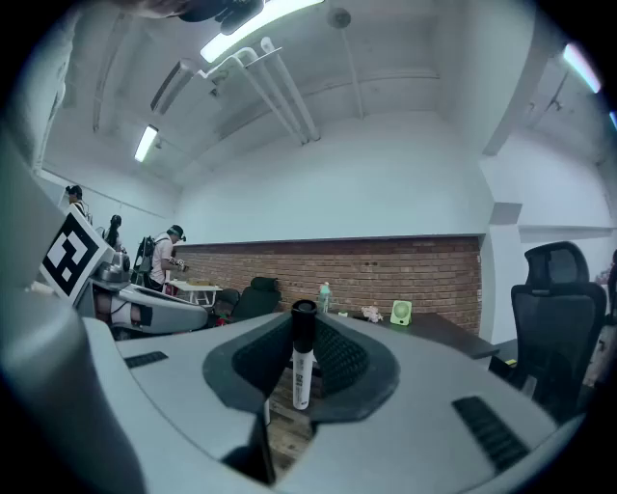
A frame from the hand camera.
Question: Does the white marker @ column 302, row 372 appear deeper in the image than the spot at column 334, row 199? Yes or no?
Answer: No.

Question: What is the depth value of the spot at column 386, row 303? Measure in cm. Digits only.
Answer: 115.8

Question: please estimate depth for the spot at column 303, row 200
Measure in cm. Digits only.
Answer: 158.3

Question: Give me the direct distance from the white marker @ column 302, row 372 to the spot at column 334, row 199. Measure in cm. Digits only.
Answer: 147.6

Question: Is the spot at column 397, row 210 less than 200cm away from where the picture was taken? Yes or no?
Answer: Yes.

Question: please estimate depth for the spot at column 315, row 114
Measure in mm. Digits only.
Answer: 1650

